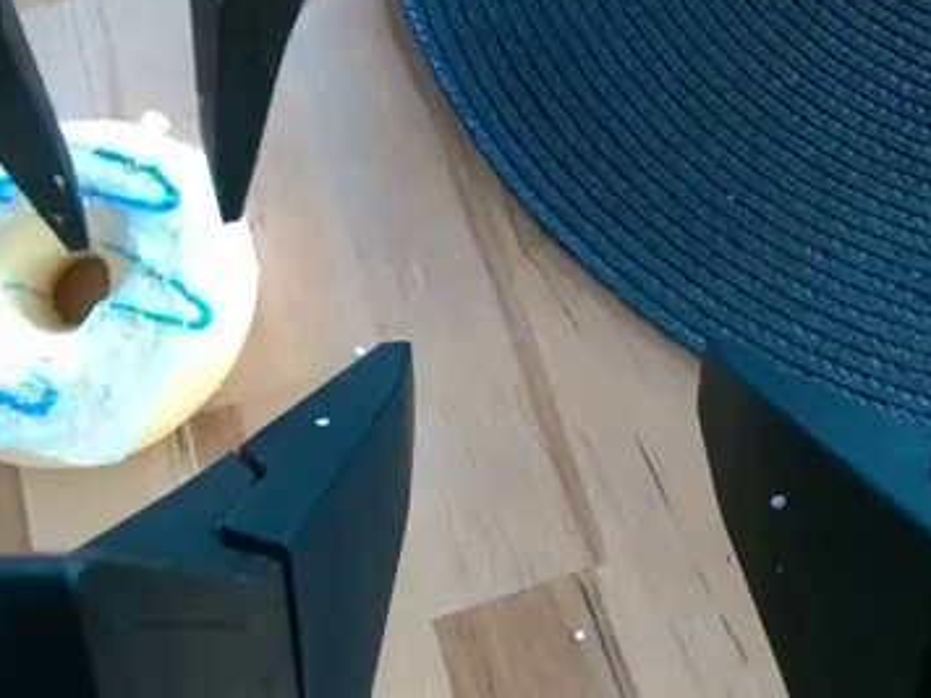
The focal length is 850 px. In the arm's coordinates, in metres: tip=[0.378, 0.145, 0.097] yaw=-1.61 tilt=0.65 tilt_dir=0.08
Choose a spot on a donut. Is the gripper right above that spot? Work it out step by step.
Donut: pixel (176, 338)
Where the gripper would land: (571, 427)
Error right in the picture ~ -0.089 m
Error up in the picture ~ 0.018 m
Picture right, in the arm's axes = (cos(yaw), sin(yaw)) = (cos(-1.61), sin(-1.61)) = (-0.039, -0.999)
Picture up, in the arm's axes = (-sin(yaw), cos(yaw)) = (0.999, -0.039)
Move = error right * picture right + error up * picture up = -0.089 * (-0.039, -0.999) + 0.018 * (0.999, -0.039) = (0.021, 0.088) m
New position = tip + move = (0.378, 0.145) + (0.021, 0.088) = (0.399, 0.233) m
Distance to move = sqrt(0.021**2 + 0.088**2) = 0.090 m
Lined up (within 0.02 m)? 0.090 >= 0.02, so no
